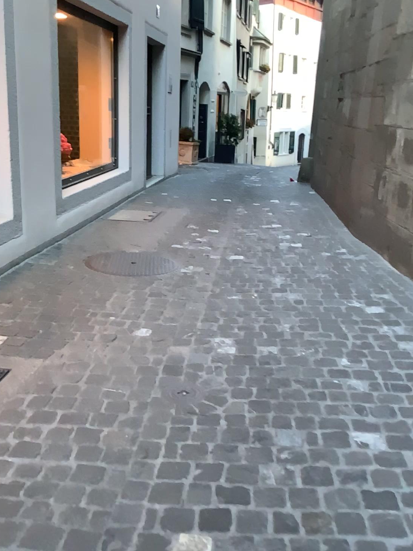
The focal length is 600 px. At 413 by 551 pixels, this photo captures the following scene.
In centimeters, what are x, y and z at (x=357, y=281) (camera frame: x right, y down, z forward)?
(103, 4, 412)

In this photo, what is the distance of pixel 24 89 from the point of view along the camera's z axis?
14.3 ft

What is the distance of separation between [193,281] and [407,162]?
175 centimetres

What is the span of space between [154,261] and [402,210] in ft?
6.16

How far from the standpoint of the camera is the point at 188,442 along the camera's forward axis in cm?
222

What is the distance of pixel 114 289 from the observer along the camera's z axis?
391cm

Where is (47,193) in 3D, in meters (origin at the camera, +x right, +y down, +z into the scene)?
(-1.29, -0.66, 4.81)

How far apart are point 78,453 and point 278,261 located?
109 inches

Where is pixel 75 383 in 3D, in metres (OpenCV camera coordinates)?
(-0.57, 0.47, 2.65)

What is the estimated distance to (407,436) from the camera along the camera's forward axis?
7.42ft

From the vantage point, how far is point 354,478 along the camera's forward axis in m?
2.02

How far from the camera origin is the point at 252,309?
3.59 metres

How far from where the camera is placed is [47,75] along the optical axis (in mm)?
4644

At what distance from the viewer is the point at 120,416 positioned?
239 centimetres

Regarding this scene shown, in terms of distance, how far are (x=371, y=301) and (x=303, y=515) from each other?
208cm

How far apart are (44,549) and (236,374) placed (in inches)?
49.0

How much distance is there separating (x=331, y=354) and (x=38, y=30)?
129 inches

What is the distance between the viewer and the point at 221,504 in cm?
190

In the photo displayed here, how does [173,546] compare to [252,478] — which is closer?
[173,546]
